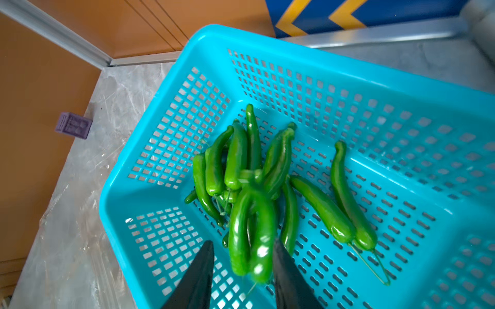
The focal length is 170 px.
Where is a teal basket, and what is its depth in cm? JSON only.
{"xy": [415, 126], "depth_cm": 12.1}
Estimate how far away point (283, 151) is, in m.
0.182
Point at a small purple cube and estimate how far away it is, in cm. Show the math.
Pixel: (73, 125)
Edges: (70, 135), (77, 115)
Size in pixels = √((77 − 70)² + (135 − 115)²) = 21 px
Physical size ≈ 5.6 cm
Distance from the camera = focal length × physical size ÷ size in pixels = 170 × 5.6 ÷ 21 = 45.3 cm
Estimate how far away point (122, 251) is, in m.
0.184
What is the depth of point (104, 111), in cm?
50.2
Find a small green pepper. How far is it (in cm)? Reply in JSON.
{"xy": [198, 161], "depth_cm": 25.0}
